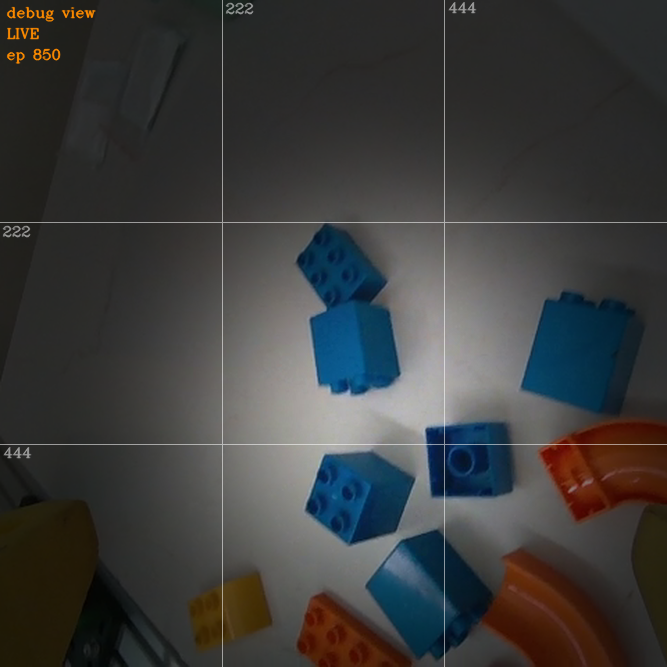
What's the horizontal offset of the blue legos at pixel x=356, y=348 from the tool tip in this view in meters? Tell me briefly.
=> About 0.003m left.
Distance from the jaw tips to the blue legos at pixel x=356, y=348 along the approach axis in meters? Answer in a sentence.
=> I'd say 0.171m.
